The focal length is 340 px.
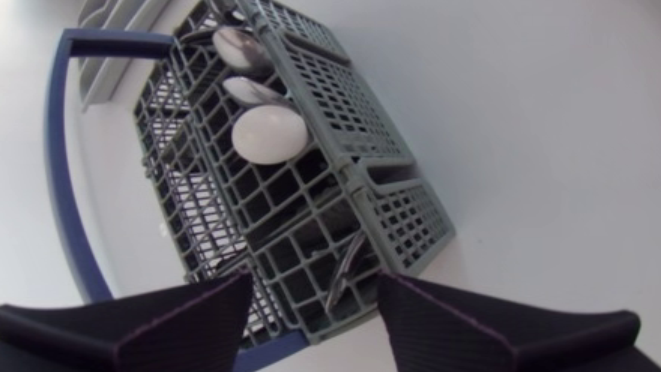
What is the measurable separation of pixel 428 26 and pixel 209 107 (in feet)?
0.568

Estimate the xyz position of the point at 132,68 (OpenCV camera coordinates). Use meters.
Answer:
(-0.333, -0.204, 0.486)

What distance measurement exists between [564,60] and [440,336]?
0.219m

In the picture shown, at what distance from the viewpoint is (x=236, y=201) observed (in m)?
0.189

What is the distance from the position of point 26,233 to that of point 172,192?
56.0 centimetres

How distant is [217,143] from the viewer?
0.192 m

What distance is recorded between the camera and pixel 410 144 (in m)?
0.254

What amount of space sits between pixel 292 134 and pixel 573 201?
192 millimetres

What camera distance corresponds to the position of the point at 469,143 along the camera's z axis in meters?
0.230

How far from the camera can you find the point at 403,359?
89 millimetres

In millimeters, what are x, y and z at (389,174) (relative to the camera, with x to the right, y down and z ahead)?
(37, -7, 209)

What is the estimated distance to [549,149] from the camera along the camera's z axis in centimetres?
19.9

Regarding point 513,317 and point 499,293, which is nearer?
point 513,317

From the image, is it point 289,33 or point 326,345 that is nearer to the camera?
point 289,33

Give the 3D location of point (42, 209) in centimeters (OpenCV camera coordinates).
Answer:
(-60.3, 4.5, 52.8)

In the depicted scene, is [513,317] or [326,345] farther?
[326,345]

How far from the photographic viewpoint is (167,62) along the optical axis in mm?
217

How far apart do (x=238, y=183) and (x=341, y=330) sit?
97 mm

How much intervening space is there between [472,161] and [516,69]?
0.245 ft

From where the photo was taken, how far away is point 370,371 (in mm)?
286

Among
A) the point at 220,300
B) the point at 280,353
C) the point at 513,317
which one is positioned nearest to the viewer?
the point at 513,317

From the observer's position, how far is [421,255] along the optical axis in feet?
0.570

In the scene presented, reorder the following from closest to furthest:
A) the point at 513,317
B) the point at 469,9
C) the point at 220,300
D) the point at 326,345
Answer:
the point at 513,317, the point at 220,300, the point at 469,9, the point at 326,345
